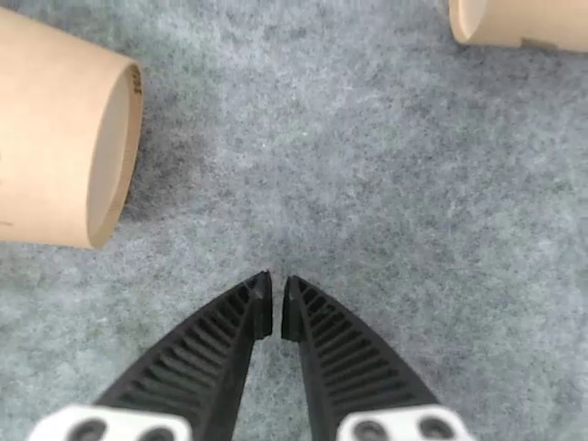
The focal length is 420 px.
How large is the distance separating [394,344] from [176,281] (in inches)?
2.92

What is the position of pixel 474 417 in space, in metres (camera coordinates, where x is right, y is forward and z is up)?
(0.059, 0.135, -0.065)

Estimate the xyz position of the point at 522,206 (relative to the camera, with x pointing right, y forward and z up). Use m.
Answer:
(0.078, 0.142, 0.003)

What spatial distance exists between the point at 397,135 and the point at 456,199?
1.16 inches

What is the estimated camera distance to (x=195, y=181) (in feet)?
0.465

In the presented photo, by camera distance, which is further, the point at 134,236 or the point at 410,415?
the point at 134,236

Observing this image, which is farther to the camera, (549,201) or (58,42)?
(549,201)

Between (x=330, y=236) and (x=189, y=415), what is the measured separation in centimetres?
7.6

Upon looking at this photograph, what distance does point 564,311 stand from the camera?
0.458 ft

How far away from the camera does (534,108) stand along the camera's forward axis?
5.72 inches

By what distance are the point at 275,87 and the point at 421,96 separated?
0.051 meters

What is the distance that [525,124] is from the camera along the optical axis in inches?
5.69

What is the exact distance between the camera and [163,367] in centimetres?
8.9

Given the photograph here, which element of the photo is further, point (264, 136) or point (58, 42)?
point (264, 136)

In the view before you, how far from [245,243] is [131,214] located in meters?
0.039

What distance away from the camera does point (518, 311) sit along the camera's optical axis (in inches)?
5.48

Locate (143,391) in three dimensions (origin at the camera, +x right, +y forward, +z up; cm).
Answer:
(-2.9, 8.2, -3.4)

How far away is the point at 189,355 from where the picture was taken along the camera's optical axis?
9.3 centimetres

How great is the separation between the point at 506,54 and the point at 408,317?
0.097 metres

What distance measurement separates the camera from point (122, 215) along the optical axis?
5.53 inches

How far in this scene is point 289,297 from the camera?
0.374ft
